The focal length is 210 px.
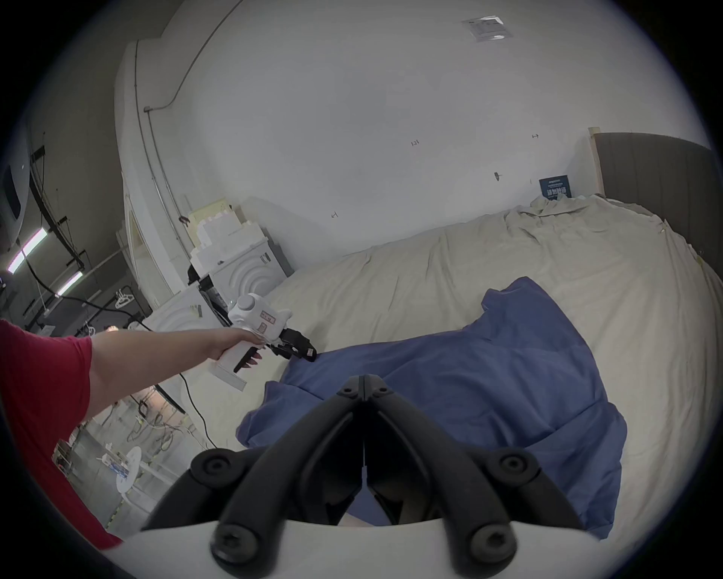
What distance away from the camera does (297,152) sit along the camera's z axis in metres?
1.167

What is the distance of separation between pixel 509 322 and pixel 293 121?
151.5 centimetres

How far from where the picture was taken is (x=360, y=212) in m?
1.241

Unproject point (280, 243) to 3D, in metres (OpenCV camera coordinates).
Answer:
(-0.669, -0.384, 1.667)

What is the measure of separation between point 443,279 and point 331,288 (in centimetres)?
47.6

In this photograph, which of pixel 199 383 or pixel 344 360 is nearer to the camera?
pixel 344 360

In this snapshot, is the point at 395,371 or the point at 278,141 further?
the point at 278,141

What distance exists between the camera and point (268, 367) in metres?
0.550

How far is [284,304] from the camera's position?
38.10 inches

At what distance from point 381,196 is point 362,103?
55.1 cm

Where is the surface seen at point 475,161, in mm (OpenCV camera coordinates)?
(554, -625, 824)

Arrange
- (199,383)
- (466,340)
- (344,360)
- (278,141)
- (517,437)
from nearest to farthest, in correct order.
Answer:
(517,437), (466,340), (344,360), (199,383), (278,141)

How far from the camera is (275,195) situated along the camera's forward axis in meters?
1.422

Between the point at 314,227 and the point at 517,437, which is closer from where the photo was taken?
the point at 517,437

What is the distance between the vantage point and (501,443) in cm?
17.7

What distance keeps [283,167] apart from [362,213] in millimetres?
670

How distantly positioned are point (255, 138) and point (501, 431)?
190.5 cm

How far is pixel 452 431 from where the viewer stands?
0.743 ft

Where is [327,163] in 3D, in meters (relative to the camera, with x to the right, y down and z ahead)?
(-0.209, -0.767, 1.142)

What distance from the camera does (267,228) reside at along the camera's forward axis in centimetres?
164.5

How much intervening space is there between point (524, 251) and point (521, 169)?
615mm

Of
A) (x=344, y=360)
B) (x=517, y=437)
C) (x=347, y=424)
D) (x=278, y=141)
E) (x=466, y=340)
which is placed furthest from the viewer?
(x=278, y=141)

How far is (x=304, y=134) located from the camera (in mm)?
1077
